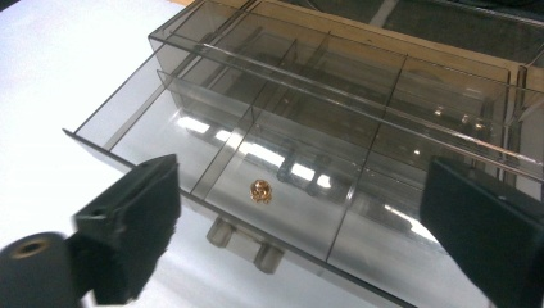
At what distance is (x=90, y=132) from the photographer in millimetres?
157

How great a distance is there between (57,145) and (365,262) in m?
0.292

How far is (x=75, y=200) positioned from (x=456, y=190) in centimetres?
26.7

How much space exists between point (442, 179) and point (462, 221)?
13mm

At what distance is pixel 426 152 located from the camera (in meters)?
0.144

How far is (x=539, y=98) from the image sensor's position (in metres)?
0.159

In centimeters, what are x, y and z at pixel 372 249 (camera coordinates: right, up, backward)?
(7.5, -7.1, -20.6)

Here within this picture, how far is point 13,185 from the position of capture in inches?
9.49

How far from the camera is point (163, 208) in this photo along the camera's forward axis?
0.076 m

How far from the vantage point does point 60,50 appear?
34.4cm

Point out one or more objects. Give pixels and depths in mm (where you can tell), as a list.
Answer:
- small gold trinket (259, 190)
- drawer (308, 225): 217 mm

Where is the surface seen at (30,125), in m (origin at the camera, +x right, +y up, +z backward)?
(-0.243, 0.029, -0.278)

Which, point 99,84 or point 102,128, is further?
point 99,84

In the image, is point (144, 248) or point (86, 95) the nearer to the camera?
point (144, 248)

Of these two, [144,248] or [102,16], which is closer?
[144,248]

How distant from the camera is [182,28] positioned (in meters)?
0.188

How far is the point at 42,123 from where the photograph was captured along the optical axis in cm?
27.9
